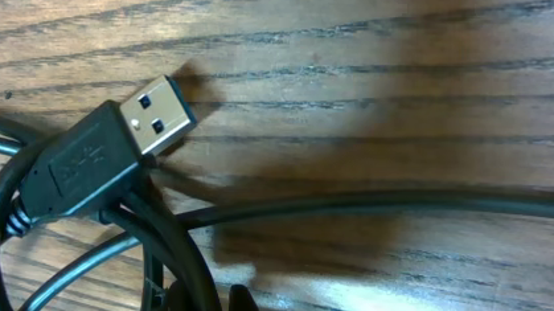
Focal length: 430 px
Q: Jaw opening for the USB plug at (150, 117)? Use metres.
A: About 0.017 metres across.
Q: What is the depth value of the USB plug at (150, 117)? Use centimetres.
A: Approximately 8.4 centimetres.
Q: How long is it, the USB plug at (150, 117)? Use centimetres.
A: It measures roughly 4.1 centimetres.
